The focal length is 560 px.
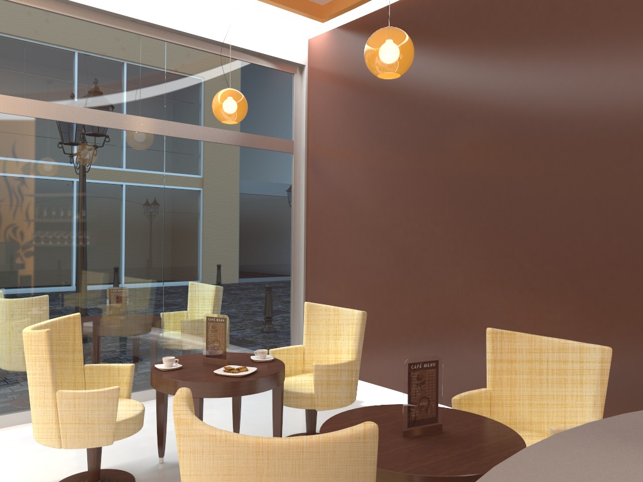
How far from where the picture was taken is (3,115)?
442 cm

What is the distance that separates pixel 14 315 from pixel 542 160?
4.27 meters

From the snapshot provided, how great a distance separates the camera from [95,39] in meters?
4.87

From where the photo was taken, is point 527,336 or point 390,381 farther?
point 390,381

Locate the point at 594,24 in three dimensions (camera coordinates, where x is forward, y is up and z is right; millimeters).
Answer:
(3713, 1442, 1819)

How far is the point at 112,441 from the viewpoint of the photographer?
314cm

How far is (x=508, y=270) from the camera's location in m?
4.29

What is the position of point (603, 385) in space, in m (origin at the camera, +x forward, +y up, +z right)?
(2.68, -0.69, 1.36)

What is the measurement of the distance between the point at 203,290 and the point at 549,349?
3493 millimetres

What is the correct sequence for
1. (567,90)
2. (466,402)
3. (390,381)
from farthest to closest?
(390,381), (567,90), (466,402)

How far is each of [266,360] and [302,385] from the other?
1.30ft

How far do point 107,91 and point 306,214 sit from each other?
8.00 ft

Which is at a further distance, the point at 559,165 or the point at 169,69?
the point at 169,69

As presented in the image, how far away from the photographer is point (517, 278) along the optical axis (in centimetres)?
422

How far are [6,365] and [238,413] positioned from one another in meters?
1.97

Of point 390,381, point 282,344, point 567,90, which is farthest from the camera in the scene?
point 282,344

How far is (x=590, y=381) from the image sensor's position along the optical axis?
111 inches

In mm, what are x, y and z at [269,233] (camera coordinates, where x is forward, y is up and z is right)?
(6106, 86, -568)

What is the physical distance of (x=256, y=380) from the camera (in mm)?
3363

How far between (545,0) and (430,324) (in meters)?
2.73

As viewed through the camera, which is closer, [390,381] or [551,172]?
[551,172]

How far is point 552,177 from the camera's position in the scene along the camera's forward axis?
3.98 meters

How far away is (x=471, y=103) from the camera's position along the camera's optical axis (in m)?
4.60
